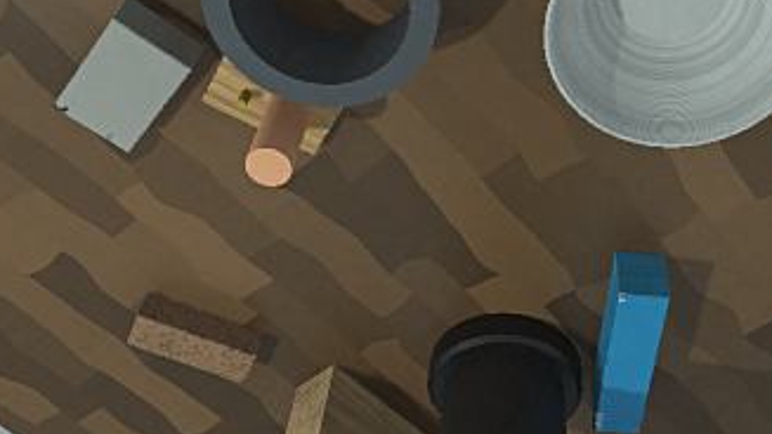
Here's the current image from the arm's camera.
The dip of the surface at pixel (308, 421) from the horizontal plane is 90°.
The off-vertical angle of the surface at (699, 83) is 36°.
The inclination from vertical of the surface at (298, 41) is 0°.
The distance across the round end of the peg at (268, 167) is 2 cm.
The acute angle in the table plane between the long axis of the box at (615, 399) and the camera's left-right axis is 89°.
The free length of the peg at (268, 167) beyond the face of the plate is 5 cm.
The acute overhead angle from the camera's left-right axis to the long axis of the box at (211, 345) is 22°.
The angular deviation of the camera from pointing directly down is 40°.
